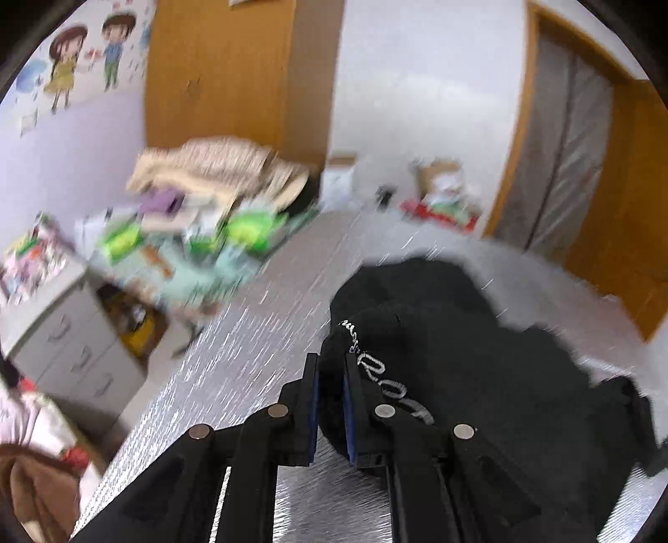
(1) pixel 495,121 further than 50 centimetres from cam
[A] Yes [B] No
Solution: A
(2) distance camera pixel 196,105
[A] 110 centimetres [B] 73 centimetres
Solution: B
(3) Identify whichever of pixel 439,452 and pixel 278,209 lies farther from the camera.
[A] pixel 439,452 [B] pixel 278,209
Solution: B
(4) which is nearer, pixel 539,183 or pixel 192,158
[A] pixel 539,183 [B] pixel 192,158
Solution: B
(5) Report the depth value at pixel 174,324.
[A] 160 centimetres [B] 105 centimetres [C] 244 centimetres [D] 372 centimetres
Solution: B
